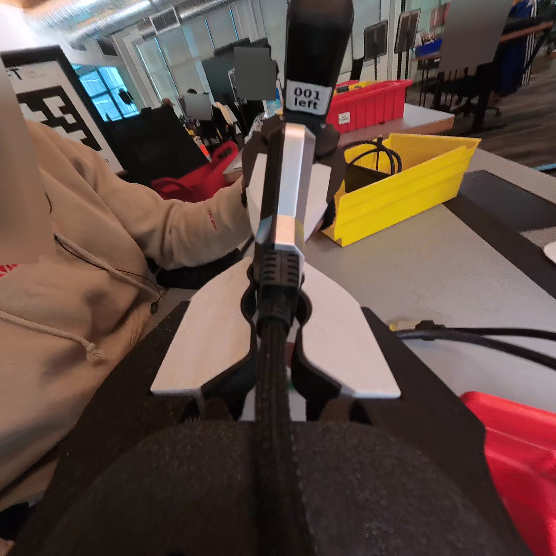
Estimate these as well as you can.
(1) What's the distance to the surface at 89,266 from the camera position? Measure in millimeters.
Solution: 336 mm
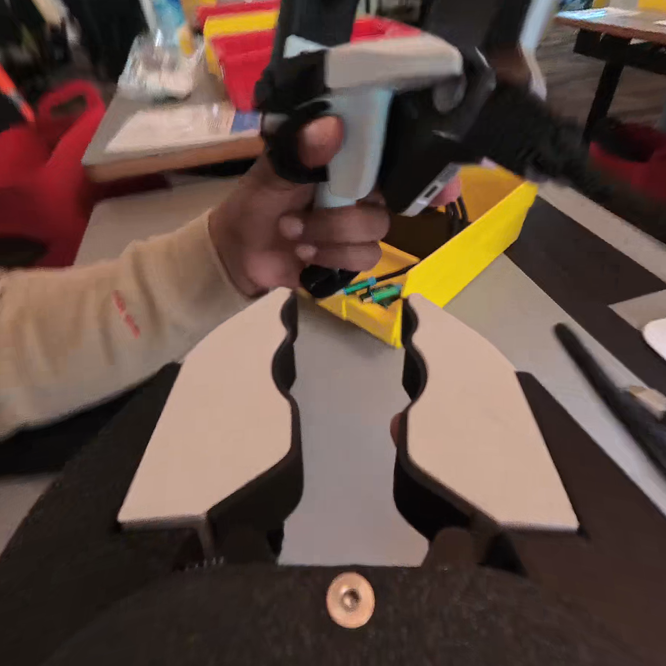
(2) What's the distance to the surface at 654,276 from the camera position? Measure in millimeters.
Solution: 450 mm
